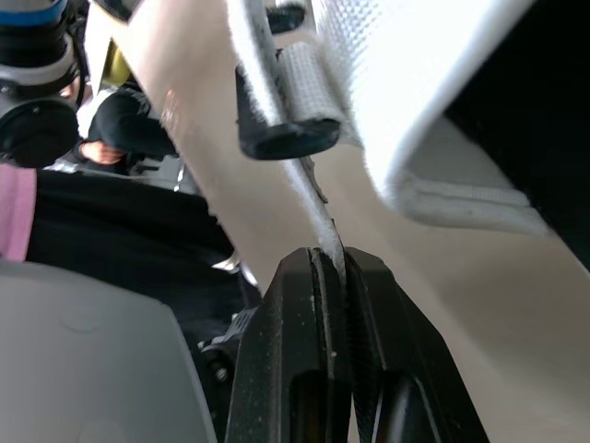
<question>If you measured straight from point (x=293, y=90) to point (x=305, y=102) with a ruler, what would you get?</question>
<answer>Approximately 0.004 metres.</answer>
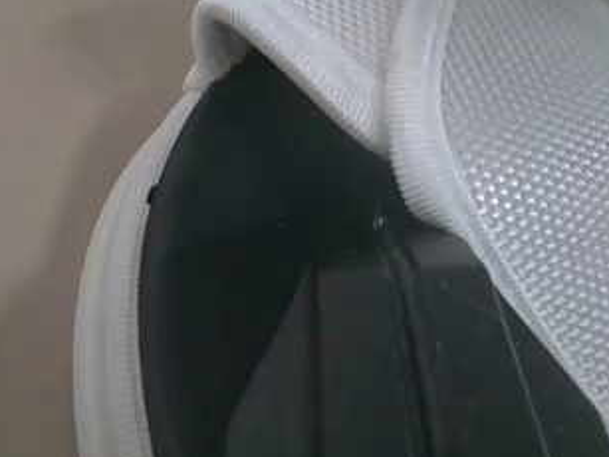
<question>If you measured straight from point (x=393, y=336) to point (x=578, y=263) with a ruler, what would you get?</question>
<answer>Approximately 0.043 metres.</answer>
